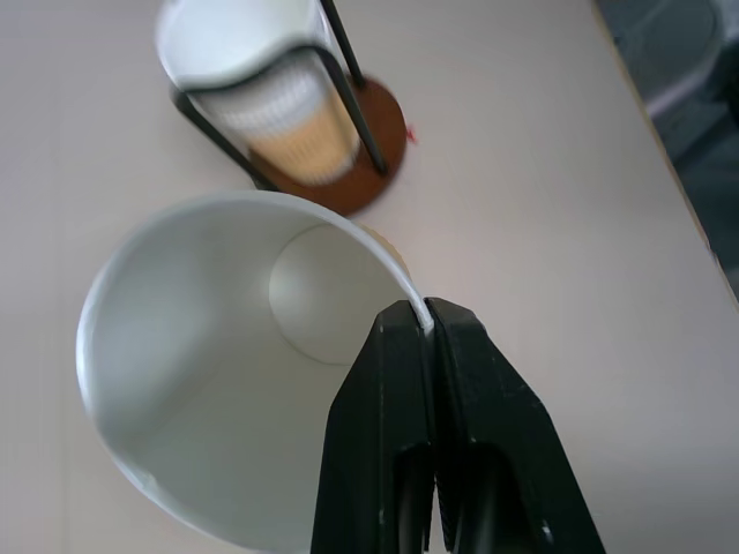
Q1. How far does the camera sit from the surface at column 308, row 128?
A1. 8.5 inches

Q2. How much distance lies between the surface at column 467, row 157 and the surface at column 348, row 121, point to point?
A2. 3.2 inches

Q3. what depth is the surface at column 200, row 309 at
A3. 5.0 inches

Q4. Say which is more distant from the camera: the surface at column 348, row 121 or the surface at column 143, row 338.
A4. The surface at column 348, row 121

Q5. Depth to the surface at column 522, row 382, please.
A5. 2.7 inches

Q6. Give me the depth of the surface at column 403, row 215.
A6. 11.0 inches

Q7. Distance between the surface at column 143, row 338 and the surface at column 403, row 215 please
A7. 7.6 inches

